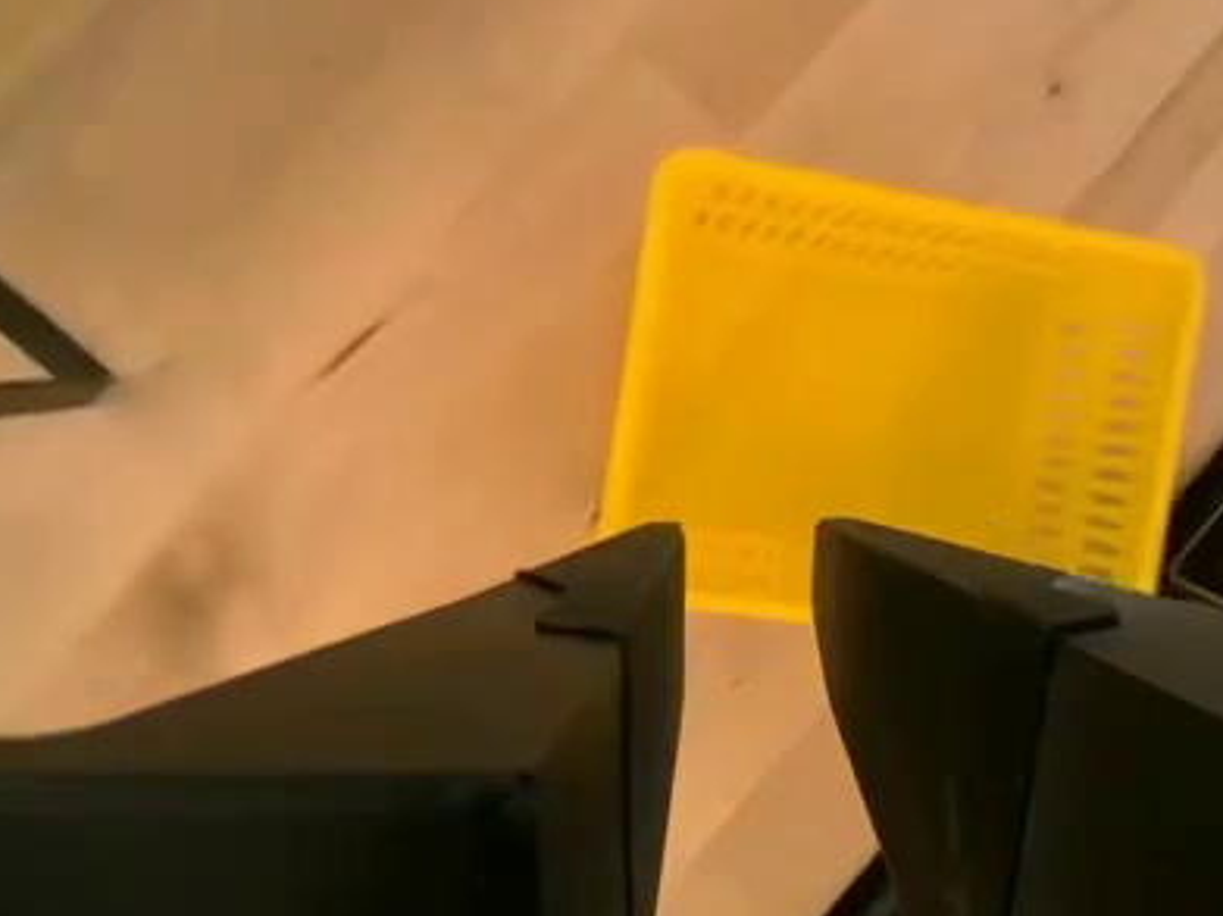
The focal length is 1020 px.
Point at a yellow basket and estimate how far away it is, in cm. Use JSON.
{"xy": [908, 354], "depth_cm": 33.2}
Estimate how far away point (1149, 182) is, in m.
0.345
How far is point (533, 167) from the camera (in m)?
0.312
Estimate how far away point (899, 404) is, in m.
0.333
